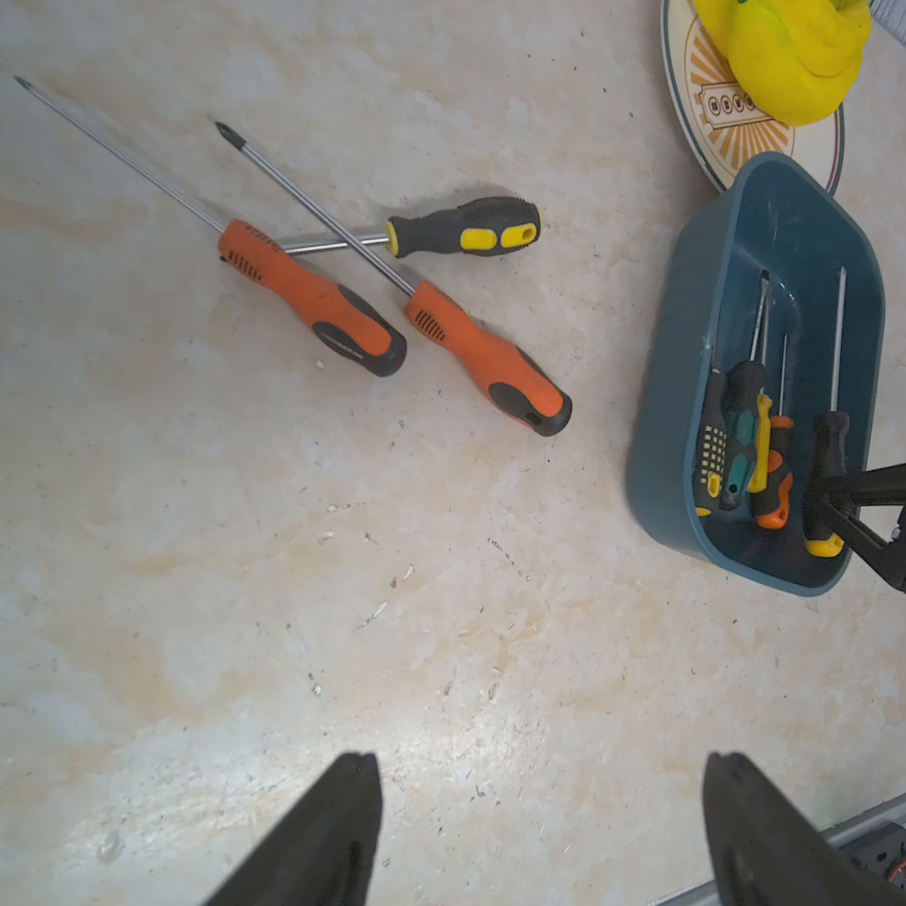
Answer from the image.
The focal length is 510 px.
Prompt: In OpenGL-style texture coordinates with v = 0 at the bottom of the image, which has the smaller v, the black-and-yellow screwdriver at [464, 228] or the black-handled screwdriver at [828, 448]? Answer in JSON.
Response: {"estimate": "the black-handled screwdriver"}

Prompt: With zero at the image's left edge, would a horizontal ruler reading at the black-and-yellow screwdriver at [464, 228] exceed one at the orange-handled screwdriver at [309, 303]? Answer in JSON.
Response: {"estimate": "yes"}

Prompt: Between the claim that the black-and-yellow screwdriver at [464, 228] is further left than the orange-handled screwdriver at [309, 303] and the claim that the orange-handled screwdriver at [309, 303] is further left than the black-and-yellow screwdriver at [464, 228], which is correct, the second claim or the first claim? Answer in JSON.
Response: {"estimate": "the second claim"}

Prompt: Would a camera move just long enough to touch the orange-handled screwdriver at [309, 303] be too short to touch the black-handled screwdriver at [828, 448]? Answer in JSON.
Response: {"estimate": "yes"}

